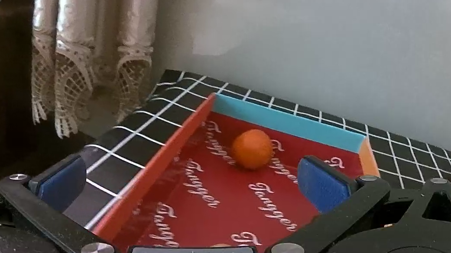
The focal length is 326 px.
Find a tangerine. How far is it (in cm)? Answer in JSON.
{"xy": [252, 149], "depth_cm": 29.4}
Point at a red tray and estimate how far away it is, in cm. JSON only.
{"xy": [237, 214], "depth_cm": 24.8}
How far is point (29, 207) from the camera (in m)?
0.07
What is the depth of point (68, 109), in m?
0.51
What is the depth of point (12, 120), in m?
0.59
